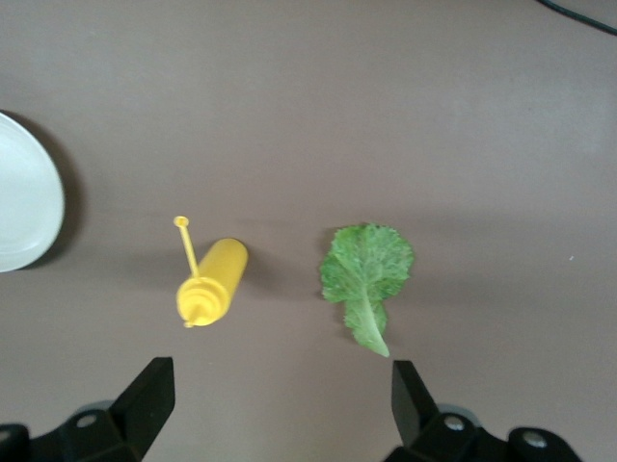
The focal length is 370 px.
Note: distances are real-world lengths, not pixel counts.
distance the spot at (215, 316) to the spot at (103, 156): 25 cm
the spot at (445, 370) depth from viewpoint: 53 cm
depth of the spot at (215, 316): 34 cm
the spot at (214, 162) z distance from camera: 45 cm
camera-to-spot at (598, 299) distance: 51 cm
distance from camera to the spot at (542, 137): 45 cm
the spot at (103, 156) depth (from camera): 44 cm
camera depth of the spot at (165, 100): 43 cm
